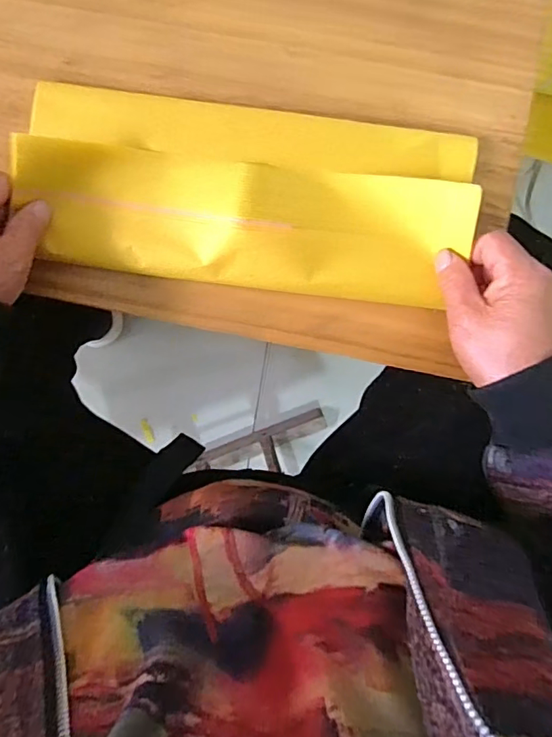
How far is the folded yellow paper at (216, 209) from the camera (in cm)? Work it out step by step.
Opposite edges: (10, 167), (477, 227)
Real span ≈ 32.6 cm
Apparent span = √((477 - 10)² + (227 - 167)²) = 471 px
Focal length ≈ 500 px
Distance = focal length × real span / apparent span = 500 × 32.6 / 471 = 34.6 cm
